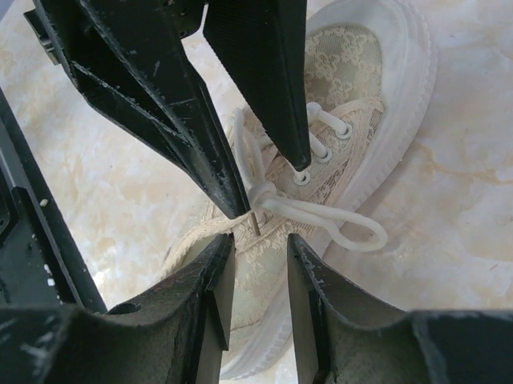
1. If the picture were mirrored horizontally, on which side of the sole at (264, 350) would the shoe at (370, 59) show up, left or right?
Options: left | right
left
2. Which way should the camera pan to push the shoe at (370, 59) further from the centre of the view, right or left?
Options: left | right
left
